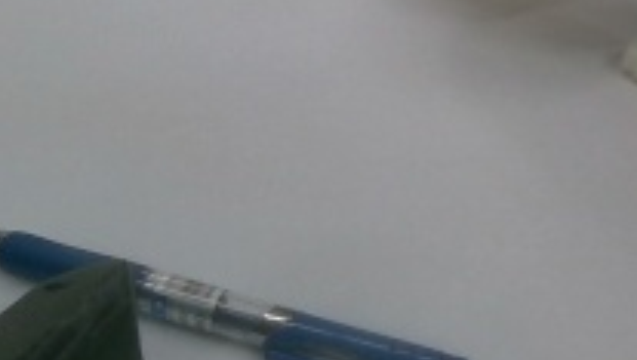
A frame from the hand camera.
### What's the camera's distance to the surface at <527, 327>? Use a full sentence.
Measured from the camera, the surface at <527, 327> is 18.2 centimeters away.

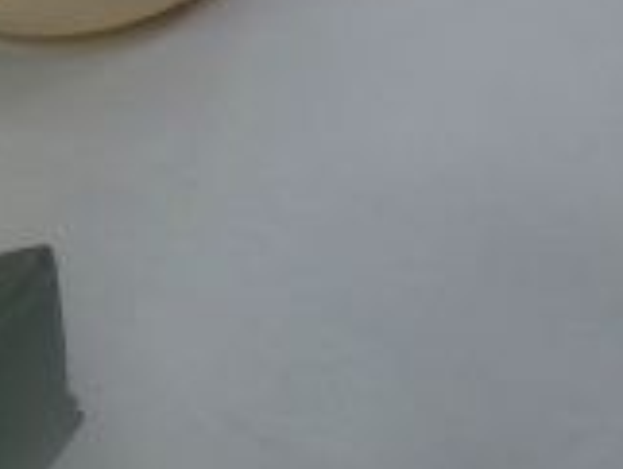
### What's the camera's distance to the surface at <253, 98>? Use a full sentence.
Measured from the camera, the surface at <253, 98> is 20.5 centimeters away.

